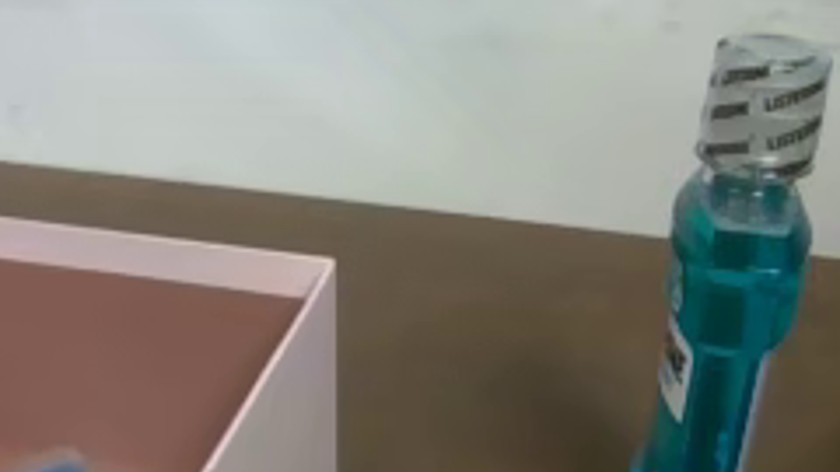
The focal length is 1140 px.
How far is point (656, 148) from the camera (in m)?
0.606
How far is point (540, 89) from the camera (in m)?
0.597
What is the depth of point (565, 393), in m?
0.476
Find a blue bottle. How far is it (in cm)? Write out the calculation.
Position in the image: (736, 218)
Opposite edges: (671, 317), (785, 335)
Span in the image = sqrt((785 - 671)^2 + (335 - 317)^2) = 115 px
Real span: about 3.2 cm
Depth = focal length * real span / span in the image = 1140 * 3.2 / 115 = 31.7 cm
